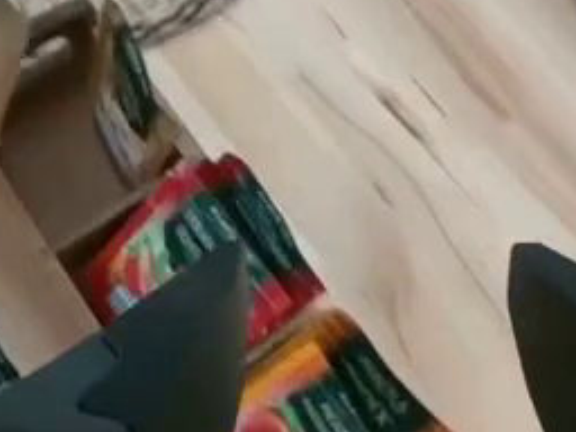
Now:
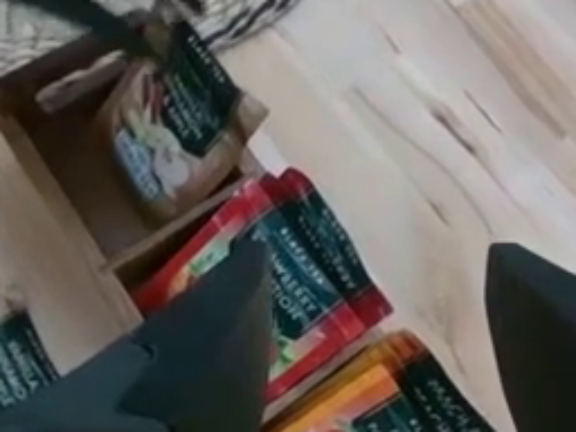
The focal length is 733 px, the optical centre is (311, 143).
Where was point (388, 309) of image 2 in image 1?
[320, 289]
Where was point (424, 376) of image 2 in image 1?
[355, 353]
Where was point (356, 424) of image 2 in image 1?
[290, 400]
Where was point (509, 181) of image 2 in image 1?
[453, 164]
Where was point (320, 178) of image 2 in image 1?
[257, 162]
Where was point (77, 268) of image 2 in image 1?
[24, 253]
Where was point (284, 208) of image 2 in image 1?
[220, 190]
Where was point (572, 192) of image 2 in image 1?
[515, 174]
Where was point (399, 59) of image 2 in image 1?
[346, 45]
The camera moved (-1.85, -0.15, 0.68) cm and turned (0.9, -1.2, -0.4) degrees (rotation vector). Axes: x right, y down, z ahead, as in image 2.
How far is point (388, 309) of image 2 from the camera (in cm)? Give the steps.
Same point in image 1: (320, 289)
Lens distortion: small
With the camera's turn undone = (320, 289) rotated by (-0.9, 1.2, 0.4) degrees = (334, 301)
Shift in x = 334 - 388 = -54 px
Pixels from centre = 334 - 311 = 23 px
Depth = (focal length · move right - pixels from centre · move ahead) / shift = (733 · (-1.85) - 23 · 0.68) / (-54) = (-1356.05 - 15.64) / (-54) = -1371.69 / (-54) = 25.4 cm
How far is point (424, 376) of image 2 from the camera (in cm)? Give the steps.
Same point in image 1: (355, 353)
Lens distortion: small
With the camera's turn undone = (355, 353) rotated by (-0.9, 1.2, 0.4) degrees = (369, 366)
Shift in x = 369 - 424 = -55 px
Pixels from centre = 369 - 311 = 58 px
Depth = (focal length · move right - pixels from centre · move ahead) / shift = (733 · (-1.85) - 58 · 0.68) / (-55) = (-1356.05 - 39.44) / (-55) = -1395.49 / (-55) = 25.4 cm
